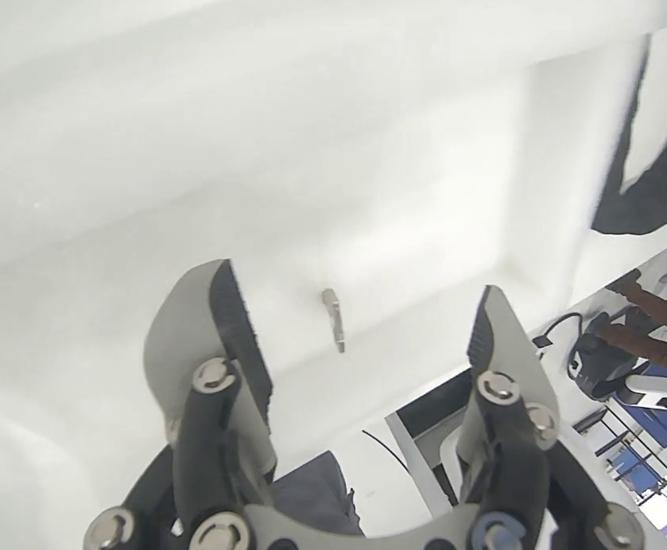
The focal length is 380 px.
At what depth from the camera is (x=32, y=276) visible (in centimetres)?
12.0

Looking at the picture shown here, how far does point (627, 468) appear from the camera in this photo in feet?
10.970

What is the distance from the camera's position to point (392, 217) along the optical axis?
0.521ft

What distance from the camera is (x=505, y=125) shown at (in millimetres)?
154

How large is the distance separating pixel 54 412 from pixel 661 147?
0.361 metres

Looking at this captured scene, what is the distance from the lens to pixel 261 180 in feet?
0.424

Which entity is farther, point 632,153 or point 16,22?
point 632,153

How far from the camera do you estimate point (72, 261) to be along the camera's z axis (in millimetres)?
122

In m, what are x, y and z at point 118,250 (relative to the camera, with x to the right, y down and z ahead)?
(-0.069, -0.008, 0.125)

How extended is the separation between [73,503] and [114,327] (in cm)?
11.5

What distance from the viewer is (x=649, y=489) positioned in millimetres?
3216

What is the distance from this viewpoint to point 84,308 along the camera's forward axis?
0.432ft

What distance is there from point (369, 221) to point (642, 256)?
12.95 inches

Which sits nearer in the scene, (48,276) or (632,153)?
(48,276)

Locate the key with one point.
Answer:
[335, 318]

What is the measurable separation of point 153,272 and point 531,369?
0.123 m

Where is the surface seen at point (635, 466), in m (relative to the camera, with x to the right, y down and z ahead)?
(2.918, 1.855, 3.309)

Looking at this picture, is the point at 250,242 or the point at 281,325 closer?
the point at 250,242
